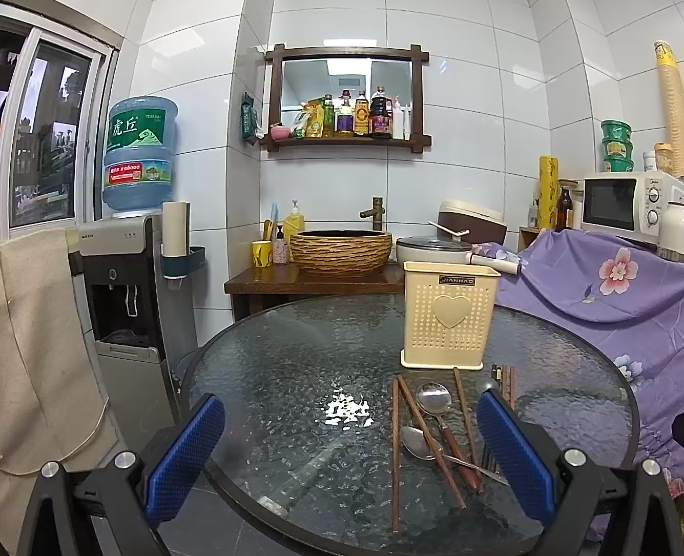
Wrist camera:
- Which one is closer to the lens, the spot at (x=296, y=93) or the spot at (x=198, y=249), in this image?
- the spot at (x=198, y=249)
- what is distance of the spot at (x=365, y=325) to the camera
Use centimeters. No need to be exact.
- 67 cm
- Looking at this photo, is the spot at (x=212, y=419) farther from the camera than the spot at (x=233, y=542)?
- no
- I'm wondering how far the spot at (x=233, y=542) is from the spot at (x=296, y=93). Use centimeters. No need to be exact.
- 185 cm
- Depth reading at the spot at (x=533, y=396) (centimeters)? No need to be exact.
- 37 cm
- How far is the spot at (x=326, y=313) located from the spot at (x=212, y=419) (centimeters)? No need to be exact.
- 64 cm
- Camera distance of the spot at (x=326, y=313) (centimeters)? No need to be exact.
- 74 cm
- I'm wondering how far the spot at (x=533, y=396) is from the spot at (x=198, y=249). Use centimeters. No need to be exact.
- 104 cm
